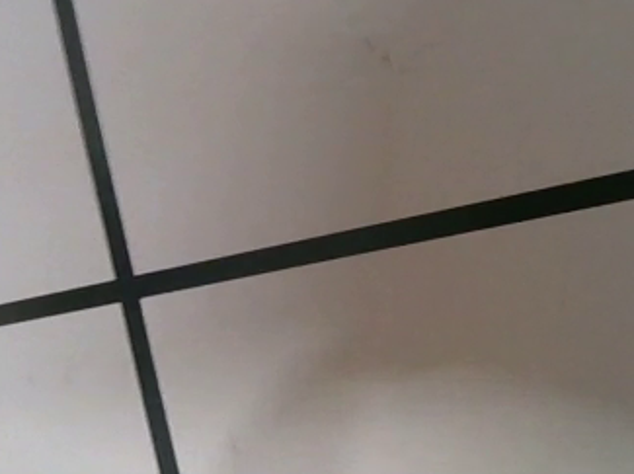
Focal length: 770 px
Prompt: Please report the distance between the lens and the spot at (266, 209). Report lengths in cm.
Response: 12.4

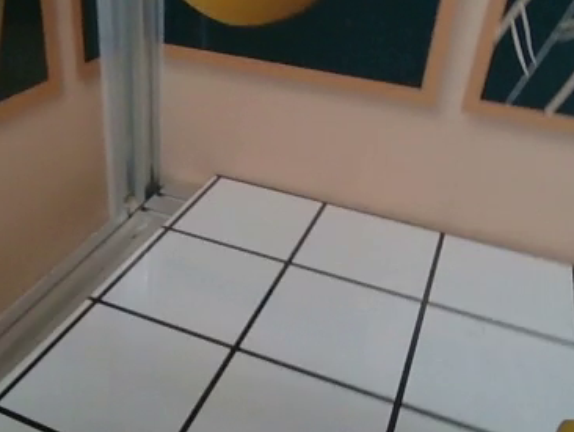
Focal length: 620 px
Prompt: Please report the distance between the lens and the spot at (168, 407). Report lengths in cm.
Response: 33.1

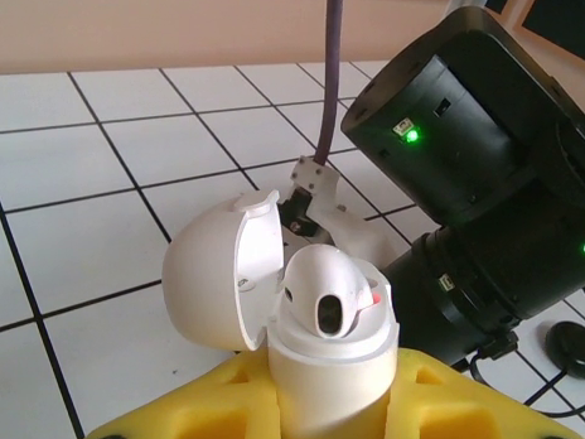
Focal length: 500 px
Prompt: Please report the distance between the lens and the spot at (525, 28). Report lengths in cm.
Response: 76.6

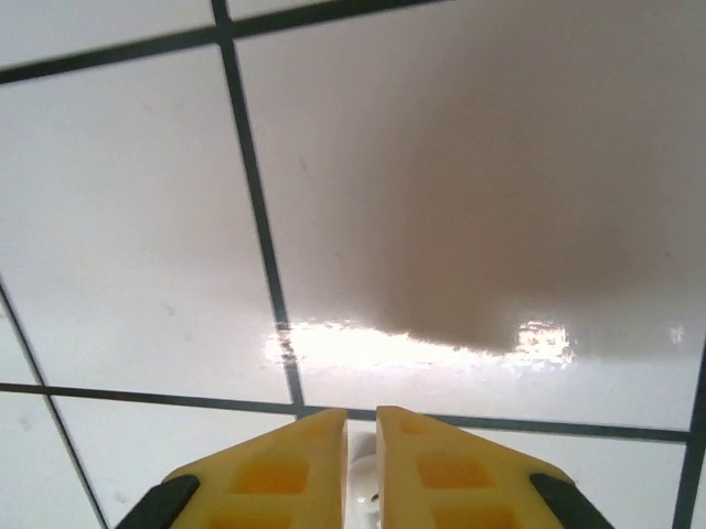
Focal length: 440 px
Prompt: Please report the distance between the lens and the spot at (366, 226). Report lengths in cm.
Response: 10.2

